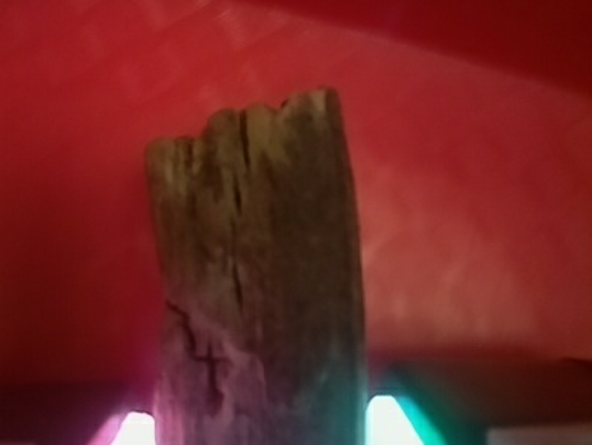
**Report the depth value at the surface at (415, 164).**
7.9 cm

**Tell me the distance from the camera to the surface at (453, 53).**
8.1 cm

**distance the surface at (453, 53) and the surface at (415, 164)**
1.9 cm

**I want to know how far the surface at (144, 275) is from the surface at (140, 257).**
0.3 cm

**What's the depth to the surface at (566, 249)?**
8.1 cm

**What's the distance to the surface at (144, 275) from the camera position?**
7.3 cm

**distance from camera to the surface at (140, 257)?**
7.3 cm

